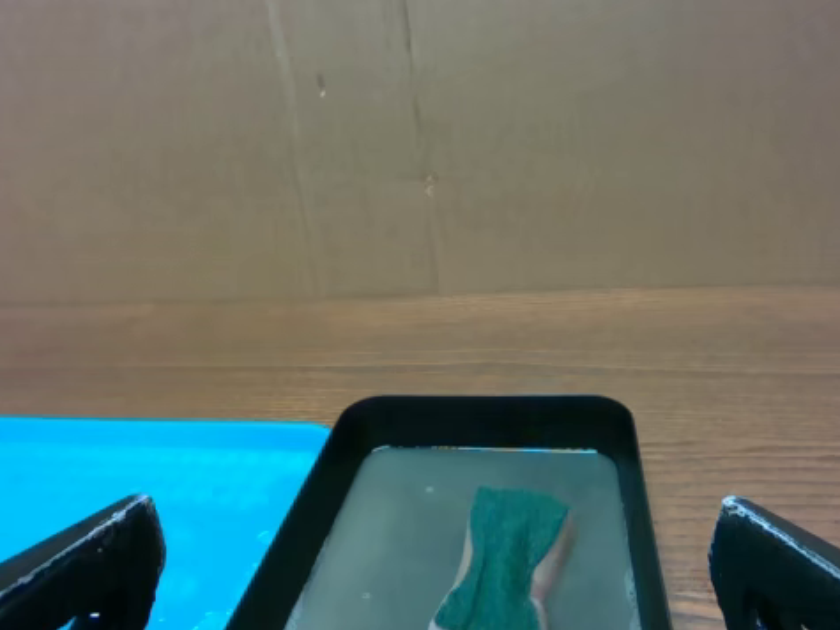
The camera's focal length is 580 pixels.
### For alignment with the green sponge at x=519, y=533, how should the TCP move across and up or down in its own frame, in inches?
1.7 in right, 6.0 in down

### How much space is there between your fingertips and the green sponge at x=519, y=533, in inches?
8.5 in

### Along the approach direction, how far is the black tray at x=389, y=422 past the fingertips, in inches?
10.3 in

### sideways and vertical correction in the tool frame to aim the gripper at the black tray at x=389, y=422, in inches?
1.3 in left, 6.4 in down

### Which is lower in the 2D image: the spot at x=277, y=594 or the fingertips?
the spot at x=277, y=594

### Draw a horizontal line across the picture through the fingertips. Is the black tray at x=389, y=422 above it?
yes

